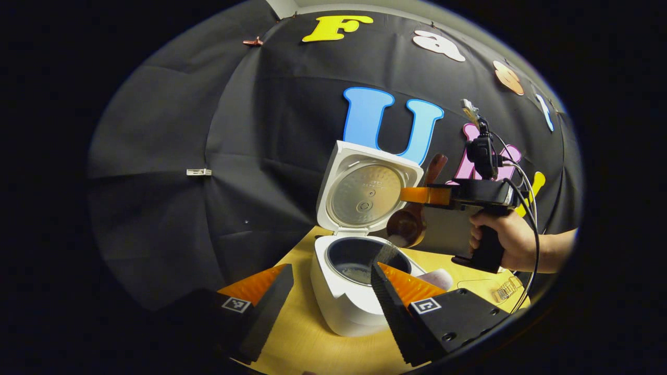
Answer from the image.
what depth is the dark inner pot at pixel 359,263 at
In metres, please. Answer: 0.455 m
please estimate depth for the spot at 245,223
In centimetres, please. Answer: 66.3 cm
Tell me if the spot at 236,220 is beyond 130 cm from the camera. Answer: no
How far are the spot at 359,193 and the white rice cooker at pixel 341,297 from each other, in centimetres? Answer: 25.8 cm
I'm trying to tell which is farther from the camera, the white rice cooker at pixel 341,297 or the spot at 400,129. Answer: the spot at 400,129
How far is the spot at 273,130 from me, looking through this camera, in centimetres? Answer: 56.6 cm
